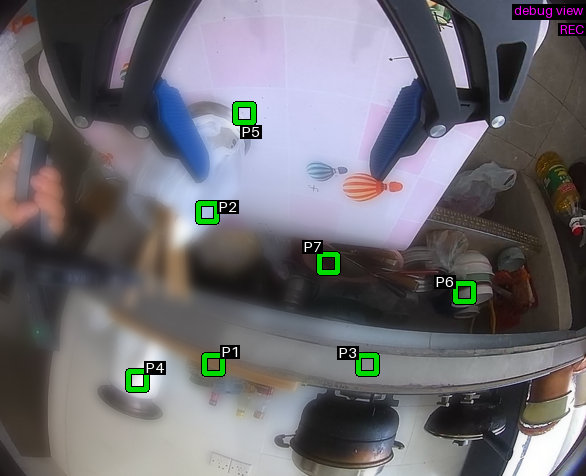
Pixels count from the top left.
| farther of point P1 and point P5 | point P1 |
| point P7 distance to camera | 68.1 cm |
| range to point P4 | 54.2 cm |
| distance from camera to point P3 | 31.9 cm |
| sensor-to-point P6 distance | 55.0 cm |
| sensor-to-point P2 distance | 24.6 cm |
